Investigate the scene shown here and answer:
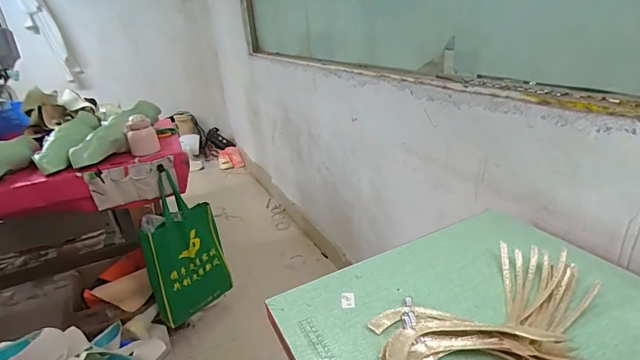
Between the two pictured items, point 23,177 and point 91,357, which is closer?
point 91,357

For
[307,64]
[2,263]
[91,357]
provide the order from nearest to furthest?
[91,357] → [307,64] → [2,263]

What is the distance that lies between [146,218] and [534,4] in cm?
128.4

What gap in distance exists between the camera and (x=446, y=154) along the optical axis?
98.3cm

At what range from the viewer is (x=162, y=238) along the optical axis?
1.318m

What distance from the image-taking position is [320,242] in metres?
1.972

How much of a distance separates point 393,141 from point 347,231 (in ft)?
2.083

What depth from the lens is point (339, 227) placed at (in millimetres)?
1727

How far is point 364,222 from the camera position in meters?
1.502

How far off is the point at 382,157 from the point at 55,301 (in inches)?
70.46

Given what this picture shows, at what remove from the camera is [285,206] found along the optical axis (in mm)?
2438

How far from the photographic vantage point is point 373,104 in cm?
123.3

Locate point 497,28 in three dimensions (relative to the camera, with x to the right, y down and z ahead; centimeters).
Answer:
(40.3, -34.6, 84.3)

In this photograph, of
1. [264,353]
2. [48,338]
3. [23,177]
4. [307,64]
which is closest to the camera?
[48,338]

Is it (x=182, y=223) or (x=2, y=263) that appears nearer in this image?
(x=182, y=223)

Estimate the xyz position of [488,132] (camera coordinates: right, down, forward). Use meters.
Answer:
(0.386, -0.109, 0.849)

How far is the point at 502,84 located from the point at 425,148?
27.7cm

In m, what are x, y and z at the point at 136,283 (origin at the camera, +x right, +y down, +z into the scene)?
(-0.737, 0.415, 1.487)

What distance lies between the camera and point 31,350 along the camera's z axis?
0.911 m

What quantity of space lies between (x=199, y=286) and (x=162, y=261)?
0.618 ft

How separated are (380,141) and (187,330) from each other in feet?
3.679

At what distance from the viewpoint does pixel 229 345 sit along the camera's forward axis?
57.15 inches

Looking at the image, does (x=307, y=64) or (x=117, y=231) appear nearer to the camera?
(x=307, y=64)
